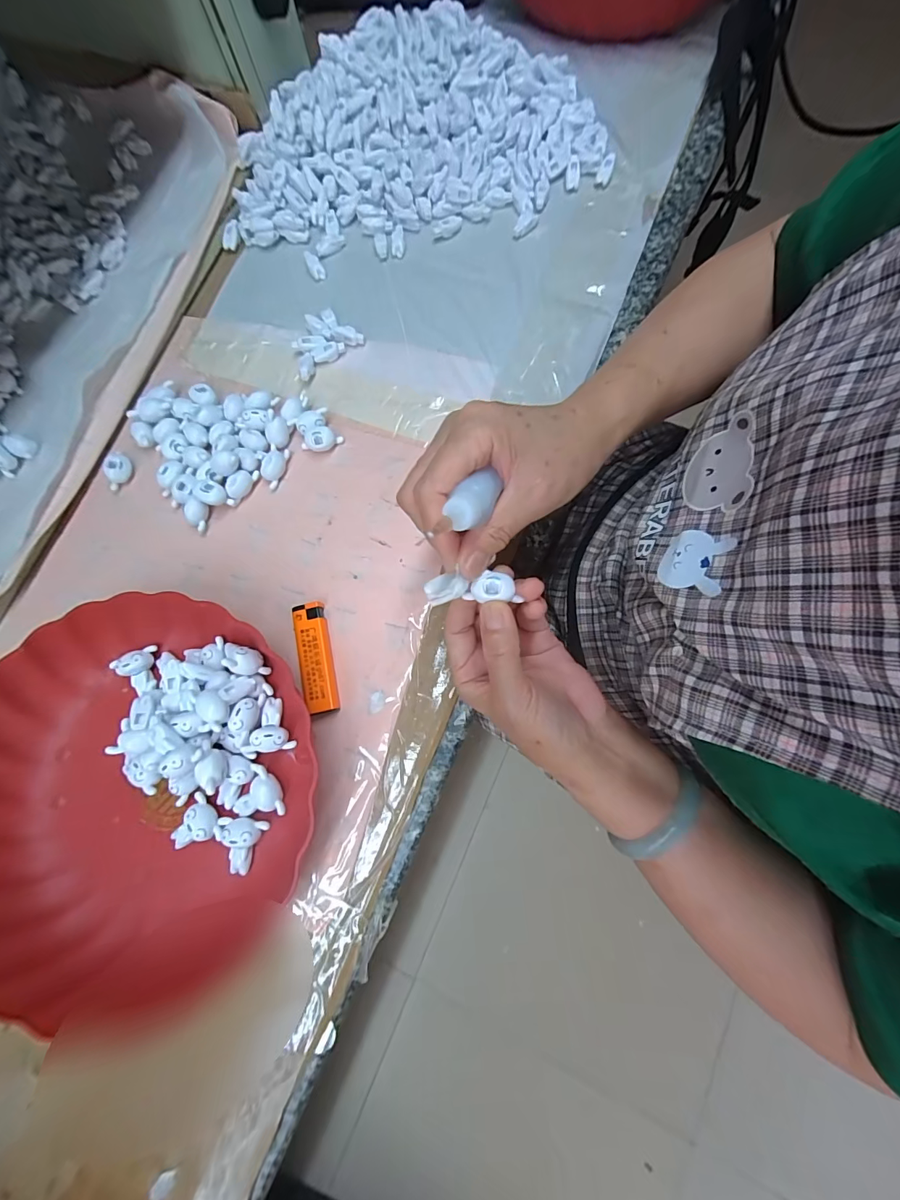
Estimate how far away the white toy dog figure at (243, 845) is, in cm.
26.9
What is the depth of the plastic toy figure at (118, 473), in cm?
34.0
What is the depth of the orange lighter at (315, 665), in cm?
29.8
